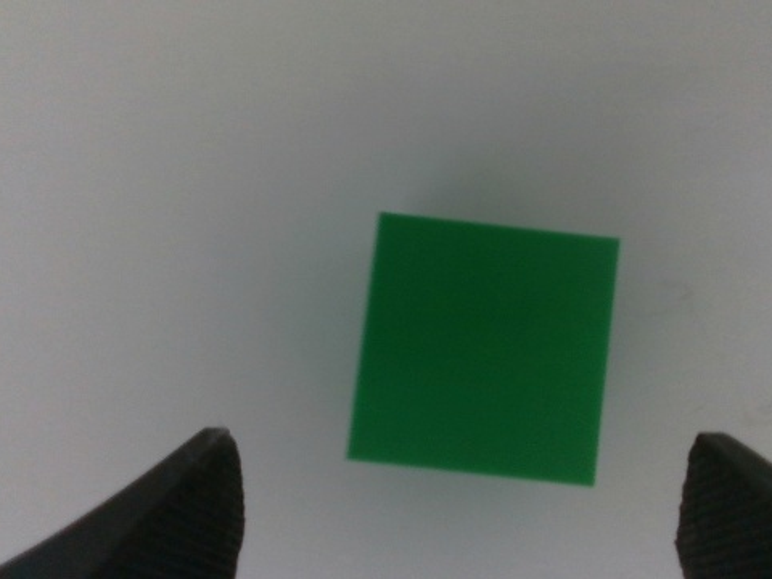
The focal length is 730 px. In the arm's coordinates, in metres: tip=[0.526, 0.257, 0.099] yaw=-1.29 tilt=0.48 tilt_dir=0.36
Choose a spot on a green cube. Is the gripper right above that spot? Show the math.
Green cube: at (478, 394)
Going straight down, the gripper lands at: (462, 464)
Offset right in the picture ≈ 0.004 m
Offset up in the picture ≈ 0.013 m
Picture right, in the arm's axes = (cos(yaw), sin(yaw)) = (cos(-1.29), sin(-1.29)) = (0.277, -0.961)
Picture up, in the arm's axes = (-sin(yaw), cos(yaw)) = (0.961, 0.277)
Move = offset right × picture right + offset up × picture up = 0.004 × (0.277, -0.961) + 0.013 × (0.961, 0.277) = (0.014, 0.000) m
New position = tip + move = (0.526, 0.257) + (0.014, 0.000) = (0.540, 0.257) m
Distance to move = √(0.014² + 0.000²) = 0.014 m
Lined up (within 0.02 m)? 0.014 < 0.02, so yes
